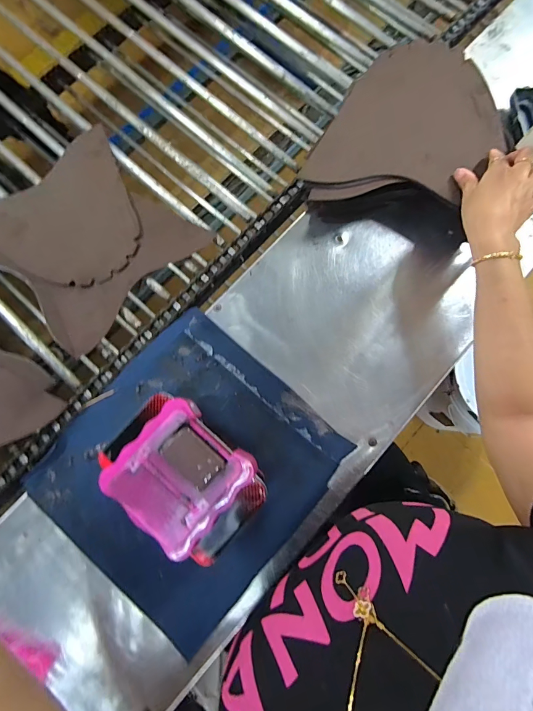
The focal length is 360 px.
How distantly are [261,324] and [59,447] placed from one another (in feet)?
0.987

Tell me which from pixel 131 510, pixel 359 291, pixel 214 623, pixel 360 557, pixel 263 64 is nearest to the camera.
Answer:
pixel 360 557

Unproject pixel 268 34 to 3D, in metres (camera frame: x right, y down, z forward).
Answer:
(0.004, -0.542, 0.617)

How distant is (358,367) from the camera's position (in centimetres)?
48.8

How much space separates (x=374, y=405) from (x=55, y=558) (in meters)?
0.436

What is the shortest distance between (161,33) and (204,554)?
814 millimetres

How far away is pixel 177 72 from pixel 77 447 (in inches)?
24.03

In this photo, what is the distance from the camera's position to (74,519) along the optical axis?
44.2 cm

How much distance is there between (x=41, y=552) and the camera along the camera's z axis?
0.440 m

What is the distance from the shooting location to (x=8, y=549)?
0.437m

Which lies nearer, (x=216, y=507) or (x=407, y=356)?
(x=216, y=507)

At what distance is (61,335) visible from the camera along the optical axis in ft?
1.679

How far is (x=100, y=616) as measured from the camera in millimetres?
425

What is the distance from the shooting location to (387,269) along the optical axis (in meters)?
0.514

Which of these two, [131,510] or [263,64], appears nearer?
[131,510]

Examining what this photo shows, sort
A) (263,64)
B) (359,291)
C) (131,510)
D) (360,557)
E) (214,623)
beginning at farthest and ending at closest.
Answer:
(263,64)
(359,291)
(214,623)
(131,510)
(360,557)

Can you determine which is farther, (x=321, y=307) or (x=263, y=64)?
(x=263, y=64)

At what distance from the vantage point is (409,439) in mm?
1205

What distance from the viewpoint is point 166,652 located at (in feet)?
1.348

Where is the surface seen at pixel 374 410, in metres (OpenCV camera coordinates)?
(0.142, 0.072, 0.480)

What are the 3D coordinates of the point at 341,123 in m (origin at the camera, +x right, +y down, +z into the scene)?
(0.116, -0.359, 0.564)

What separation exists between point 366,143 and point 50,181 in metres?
0.488

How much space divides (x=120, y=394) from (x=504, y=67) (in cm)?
78.5
